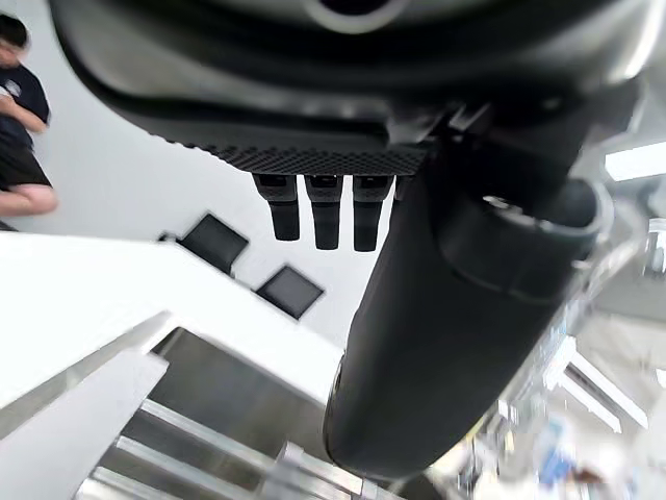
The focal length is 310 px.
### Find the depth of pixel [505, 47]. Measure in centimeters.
Roughly 3.8 centimeters.

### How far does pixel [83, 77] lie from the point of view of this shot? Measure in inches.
Estimated at 1.8 inches.

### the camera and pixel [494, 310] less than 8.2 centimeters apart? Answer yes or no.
yes

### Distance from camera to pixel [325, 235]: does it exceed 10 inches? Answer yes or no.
no

